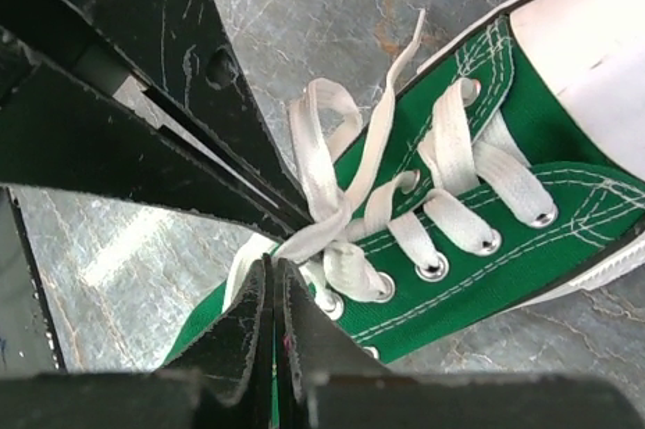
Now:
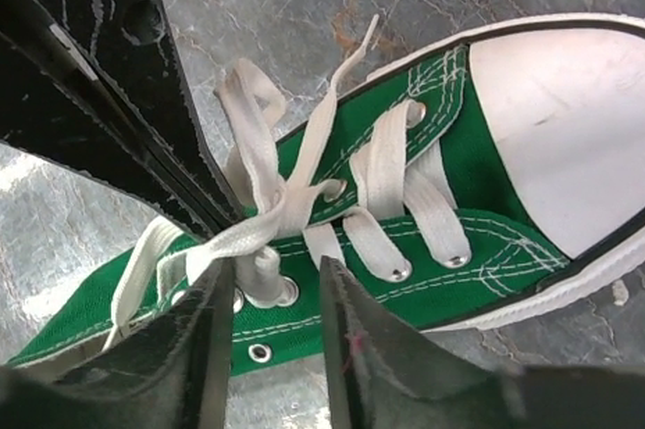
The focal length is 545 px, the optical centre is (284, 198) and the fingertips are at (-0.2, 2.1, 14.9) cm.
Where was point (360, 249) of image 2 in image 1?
[445, 228]
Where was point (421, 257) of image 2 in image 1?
[508, 223]
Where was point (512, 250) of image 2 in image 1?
[598, 195]
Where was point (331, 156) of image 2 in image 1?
[397, 150]
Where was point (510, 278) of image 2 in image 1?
[604, 225]
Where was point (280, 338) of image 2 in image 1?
[385, 337]
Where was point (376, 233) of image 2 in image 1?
[457, 209]
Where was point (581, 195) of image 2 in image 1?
out of view
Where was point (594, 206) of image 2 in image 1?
out of view
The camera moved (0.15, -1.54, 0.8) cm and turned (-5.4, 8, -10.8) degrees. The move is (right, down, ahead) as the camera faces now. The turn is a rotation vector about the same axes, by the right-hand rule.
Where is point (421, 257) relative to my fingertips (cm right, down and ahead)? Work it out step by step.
Same point in image 1: (508, 223)
Lens distortion: small
Without the rotation = (508, 223) rotated by (5.4, -8, 10.8) degrees = (420, 204)
Parallax in y = 204 − 257 = -53 px
Pixels from centre = 204 − 198 = 6 px
Depth = (focal length × move down − pixels from centre × move ahead) / parallax = (545 × (-1.54) − 6 × 0.8) / (-53) = (-839.3 − 4.8) / (-53) = -844.1 / (-53) = 15.9 cm
Right of the camera = (x − centre x) × depth / focal length = (421 − 284) × 15.9 / 545 = 4.0 cm
Down from the camera = (y − centre y) × depth / focal length = (257 − 198) × 15.9 / 545 = 1.7 cm
From the fingertips = (right, down, depth) − fingertips = (4.0, 1.7, 15.9) − (-0.2, 2.1, 14.9) = (4.2, -0.4, 1.0) cm
Between the fingers? maybe
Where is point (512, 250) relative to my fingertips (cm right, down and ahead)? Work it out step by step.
Same point in image 1: (598, 195)
Lens distortion: small
Without the rotation = (598, 195) rotated by (5.4, -8, 10.8) degrees = (504, 194)
Parallax in y = 194 − 250 = -56 px
Pixels from centre = 194 − 198 = -4 px
Depth = (focal length × move down − pixels from centre × move ahead) / parallax = (545 × (-1.54) − (-4) × 0.8) / (-56) = (-839.3 − (-3.2)) / (-56) = -836.1 / (-56) = 14.9 cm
Right of the camera = (x − centre x) × depth / focal length = (512 − 284) × 14.9 / 545 = 6.2 cm
Down from the camera = (y − centre y) × depth / focal length = (250 − 198) × 14.9 / 545 = 1.4 cm
From the fingertips = (right, down, depth) − fingertips = (6.2, 1.4, 14.9) − (-0.2, 2.1, 14.9) = (6.4, -0.7, 0.0) cm
Between the fingers? no
